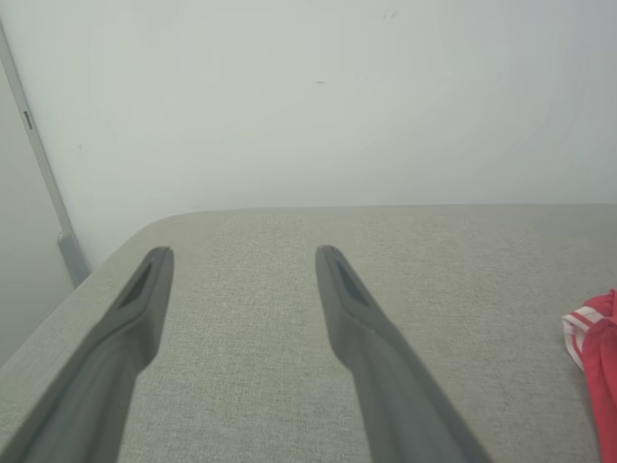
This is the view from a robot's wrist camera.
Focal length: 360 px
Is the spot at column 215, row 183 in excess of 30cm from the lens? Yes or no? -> yes
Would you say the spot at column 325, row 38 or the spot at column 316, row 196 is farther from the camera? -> spot at column 316, row 196
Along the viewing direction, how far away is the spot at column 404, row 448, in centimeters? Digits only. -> 6.0
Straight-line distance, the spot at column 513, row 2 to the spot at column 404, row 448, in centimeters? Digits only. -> 68.2
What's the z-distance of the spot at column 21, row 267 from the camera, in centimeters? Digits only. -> 65.2
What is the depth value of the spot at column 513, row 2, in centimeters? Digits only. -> 55.7
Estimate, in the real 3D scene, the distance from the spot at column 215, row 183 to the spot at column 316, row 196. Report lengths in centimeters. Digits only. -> 20.4
